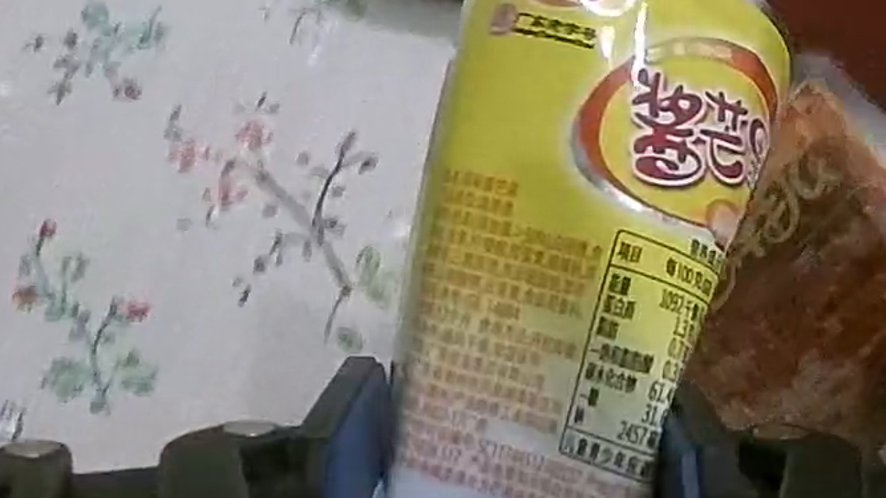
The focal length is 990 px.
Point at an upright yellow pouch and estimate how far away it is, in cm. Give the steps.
Pixel: (598, 162)
Edges: (411, 261), (699, 328)
Size in pixels = √((699 − 411)² + (328 − 261)²) = 296 px
Actual size ≈ 4.1 cm
Depth = focal length × actual size / size in pixels = 990 × 4.1 / 296 = 13.7 cm
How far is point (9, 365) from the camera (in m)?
0.213
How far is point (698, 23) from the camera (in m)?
0.140
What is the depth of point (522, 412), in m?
0.128
